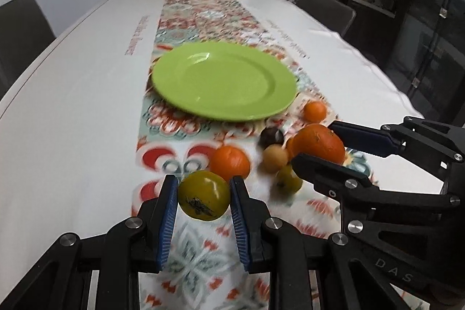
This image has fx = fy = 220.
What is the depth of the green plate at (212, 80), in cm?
32.2
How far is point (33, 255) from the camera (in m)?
0.135
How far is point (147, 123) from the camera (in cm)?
27.1
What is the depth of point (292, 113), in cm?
30.0
